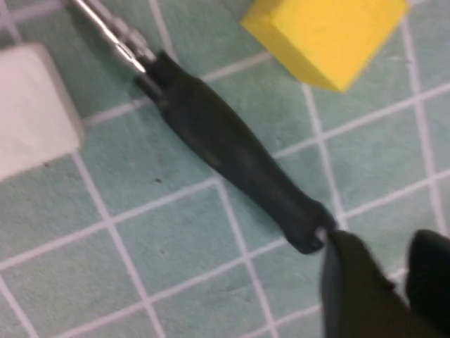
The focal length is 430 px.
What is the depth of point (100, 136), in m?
0.17
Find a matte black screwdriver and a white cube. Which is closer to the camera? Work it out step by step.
Matte black screwdriver: pixel (233, 151), depth ~ 16.6 cm
White cube: pixel (31, 105), depth ~ 13.2 cm
Depths: 13.2 < 16.6
Answer: white cube
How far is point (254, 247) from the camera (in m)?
0.20
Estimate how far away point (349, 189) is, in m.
0.20
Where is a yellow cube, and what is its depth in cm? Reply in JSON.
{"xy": [323, 35], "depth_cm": 15.0}
